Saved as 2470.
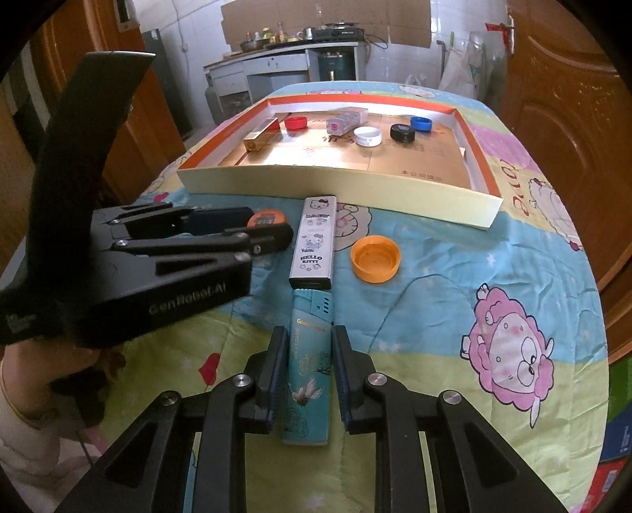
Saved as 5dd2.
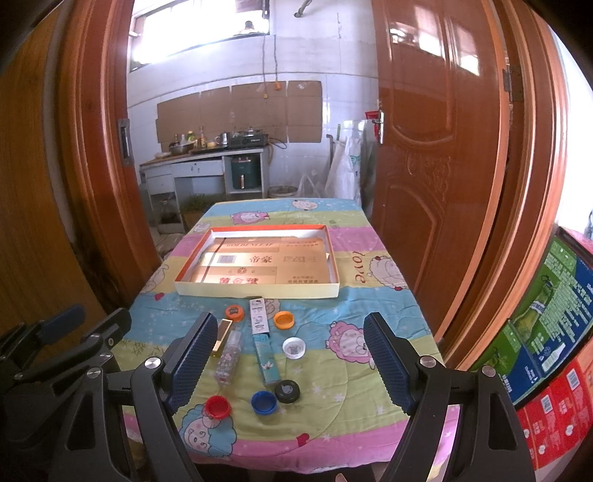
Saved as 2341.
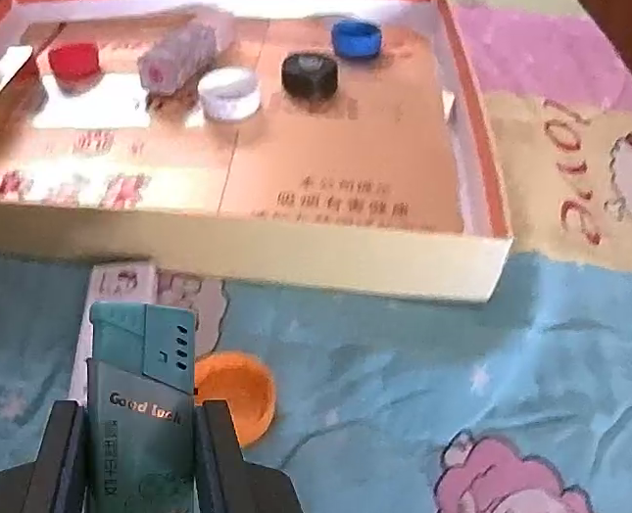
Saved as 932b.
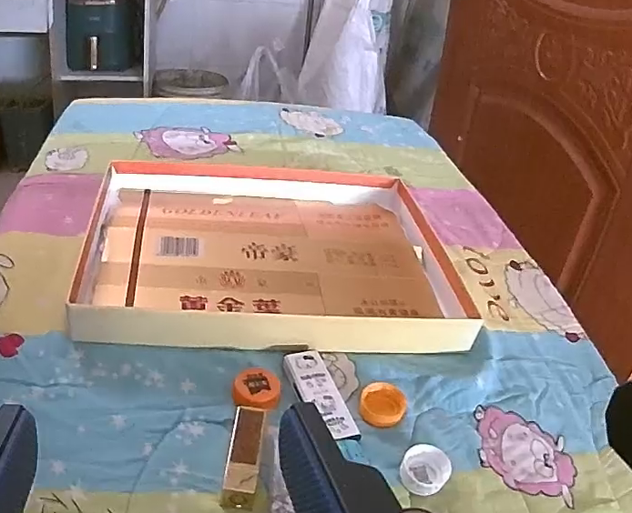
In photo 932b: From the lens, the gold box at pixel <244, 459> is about twenty-nine centimetres away.
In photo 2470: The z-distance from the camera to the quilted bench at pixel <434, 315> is thirteen centimetres.
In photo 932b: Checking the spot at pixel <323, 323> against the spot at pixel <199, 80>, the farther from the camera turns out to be the spot at pixel <199, 80>.
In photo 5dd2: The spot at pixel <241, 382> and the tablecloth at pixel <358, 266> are thirty-two centimetres apart.
